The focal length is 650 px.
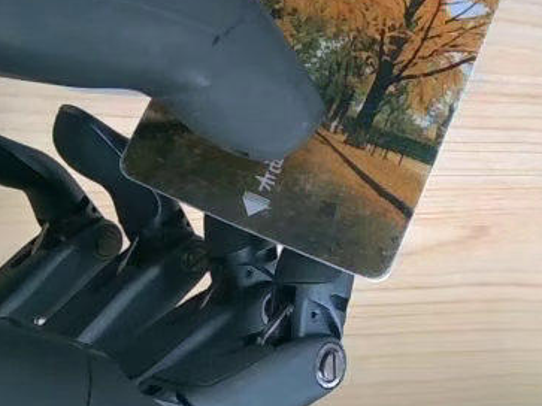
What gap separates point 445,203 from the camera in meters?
0.273

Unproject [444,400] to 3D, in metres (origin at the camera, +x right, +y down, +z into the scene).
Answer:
(0.096, 0.109, 0.347)

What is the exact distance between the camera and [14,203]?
257mm

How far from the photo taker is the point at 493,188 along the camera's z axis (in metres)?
0.272

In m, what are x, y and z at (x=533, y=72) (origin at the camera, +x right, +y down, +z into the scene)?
(0.101, -0.050, 0.243)

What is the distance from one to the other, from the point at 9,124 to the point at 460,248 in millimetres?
194

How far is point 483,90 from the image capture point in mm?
245

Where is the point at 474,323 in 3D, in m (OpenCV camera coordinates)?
(0.102, 0.060, 0.317)

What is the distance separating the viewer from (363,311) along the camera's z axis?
301 mm

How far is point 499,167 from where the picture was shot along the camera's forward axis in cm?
26.6

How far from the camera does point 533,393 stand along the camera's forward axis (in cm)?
35.6

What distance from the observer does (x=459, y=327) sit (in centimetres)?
31.7

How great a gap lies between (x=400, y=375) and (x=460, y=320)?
4.4 centimetres

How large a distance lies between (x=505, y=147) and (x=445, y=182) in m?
0.028

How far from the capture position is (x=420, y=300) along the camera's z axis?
302 mm
